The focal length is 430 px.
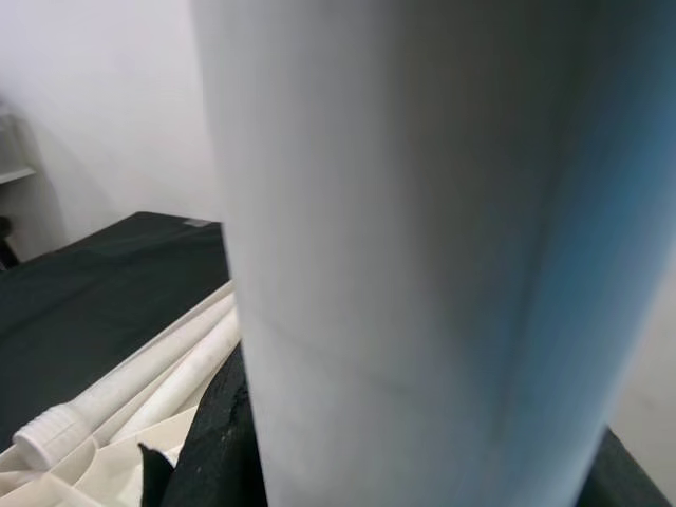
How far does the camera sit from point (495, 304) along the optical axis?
48 mm

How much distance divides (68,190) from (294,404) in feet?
3.090

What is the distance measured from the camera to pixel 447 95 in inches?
1.57

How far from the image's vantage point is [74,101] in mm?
770

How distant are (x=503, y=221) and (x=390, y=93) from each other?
0.017 meters

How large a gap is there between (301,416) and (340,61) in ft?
0.154

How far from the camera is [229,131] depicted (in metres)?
0.054

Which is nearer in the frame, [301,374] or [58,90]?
[301,374]

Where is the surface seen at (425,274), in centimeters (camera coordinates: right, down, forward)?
(0.9, 0.2, 4.6)

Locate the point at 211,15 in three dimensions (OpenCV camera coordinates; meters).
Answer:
(-0.015, -0.027, 0.048)

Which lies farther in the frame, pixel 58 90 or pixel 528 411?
pixel 58 90

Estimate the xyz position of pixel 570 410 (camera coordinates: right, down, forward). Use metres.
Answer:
(0.033, 0.022, 0.061)

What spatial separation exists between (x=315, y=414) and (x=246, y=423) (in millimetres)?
15

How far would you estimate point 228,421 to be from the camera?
6.7 centimetres

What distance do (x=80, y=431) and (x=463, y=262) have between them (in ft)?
1.209

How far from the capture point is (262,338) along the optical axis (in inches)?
2.46

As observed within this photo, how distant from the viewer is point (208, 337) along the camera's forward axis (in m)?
0.474

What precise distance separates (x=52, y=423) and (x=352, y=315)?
34.3 cm

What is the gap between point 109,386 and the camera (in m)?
0.378

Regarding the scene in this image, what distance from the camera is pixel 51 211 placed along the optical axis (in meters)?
0.859
